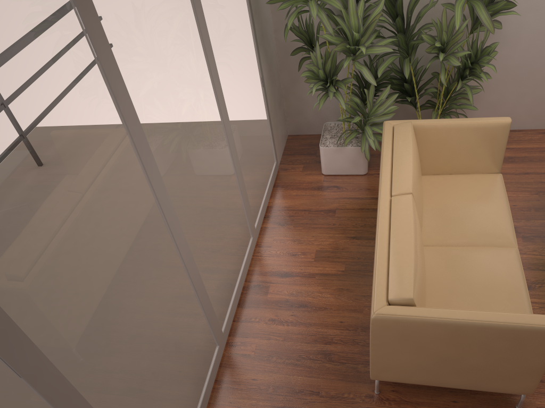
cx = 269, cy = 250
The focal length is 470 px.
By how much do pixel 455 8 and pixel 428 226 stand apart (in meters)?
1.42

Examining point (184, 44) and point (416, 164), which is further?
point (416, 164)

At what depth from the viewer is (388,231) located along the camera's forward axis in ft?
8.74

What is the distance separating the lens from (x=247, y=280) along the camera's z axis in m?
3.64

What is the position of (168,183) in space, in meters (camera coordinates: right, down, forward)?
(-0.50, -0.33, 2.33)

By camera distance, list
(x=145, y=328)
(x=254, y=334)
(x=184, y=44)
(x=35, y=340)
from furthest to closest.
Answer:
1. (x=254, y=334)
2. (x=184, y=44)
3. (x=145, y=328)
4. (x=35, y=340)

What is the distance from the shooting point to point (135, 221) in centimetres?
204

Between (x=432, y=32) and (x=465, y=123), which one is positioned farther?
(x=432, y=32)

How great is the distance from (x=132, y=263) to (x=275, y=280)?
170 cm

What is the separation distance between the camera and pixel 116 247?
1.90 metres

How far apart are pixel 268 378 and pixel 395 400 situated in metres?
0.79

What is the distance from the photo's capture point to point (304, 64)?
439 cm

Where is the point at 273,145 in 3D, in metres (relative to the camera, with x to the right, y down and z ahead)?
(0.04, -0.96, 4.34)

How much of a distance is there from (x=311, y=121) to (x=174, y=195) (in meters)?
2.79

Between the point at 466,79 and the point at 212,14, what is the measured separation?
2031 mm

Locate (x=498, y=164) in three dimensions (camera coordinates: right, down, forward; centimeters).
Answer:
(168, -62, 342)

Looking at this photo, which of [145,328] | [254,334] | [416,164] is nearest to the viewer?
[145,328]

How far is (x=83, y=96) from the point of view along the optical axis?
1667 millimetres

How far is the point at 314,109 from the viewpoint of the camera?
4.71 metres

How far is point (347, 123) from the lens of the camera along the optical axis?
4133mm

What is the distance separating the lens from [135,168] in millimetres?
2022

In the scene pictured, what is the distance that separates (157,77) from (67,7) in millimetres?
633
